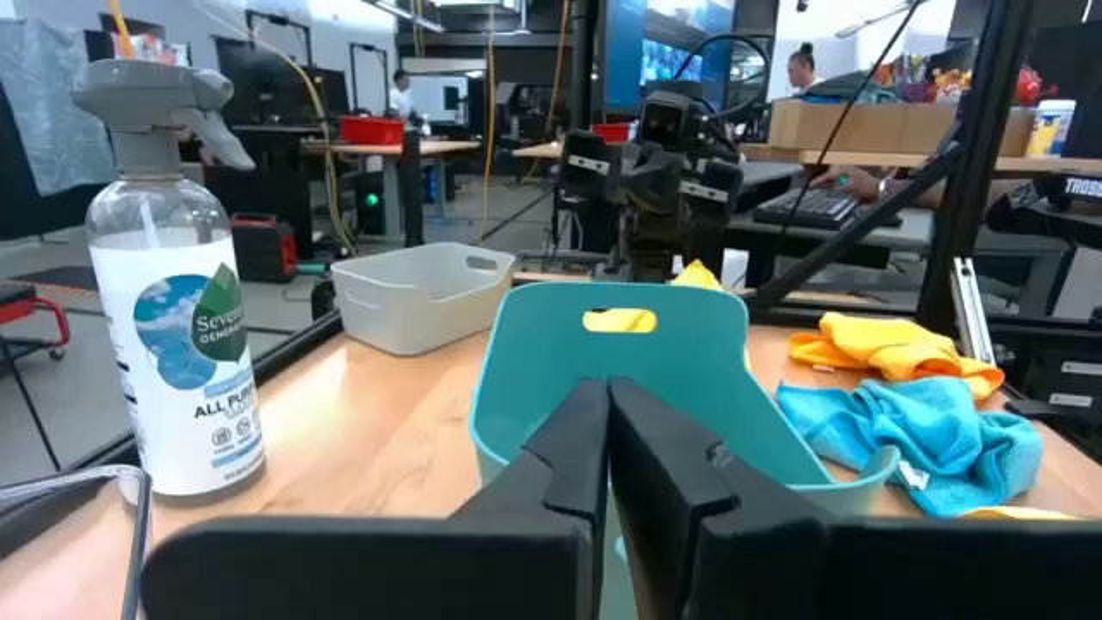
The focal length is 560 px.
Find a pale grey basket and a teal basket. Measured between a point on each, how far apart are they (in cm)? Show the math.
Pale grey basket: pixel (419, 293), depth ≈ 60.3 cm
Teal basket: pixel (682, 359), depth ≈ 47.1 cm
Difference across the image ≈ 26.1 cm
Depth difference = 60.3 - 47.1 = 13.2 cm
Distance = sqrt(difference across the image^2 + depth difference^2) = sqrt(26.1^2 + 13.2^2) = 29.2 cm
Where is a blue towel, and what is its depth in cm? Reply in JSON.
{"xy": [970, 464], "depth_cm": 38.8}
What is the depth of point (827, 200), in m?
1.26
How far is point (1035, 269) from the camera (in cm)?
286.8
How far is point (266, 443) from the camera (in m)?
0.44
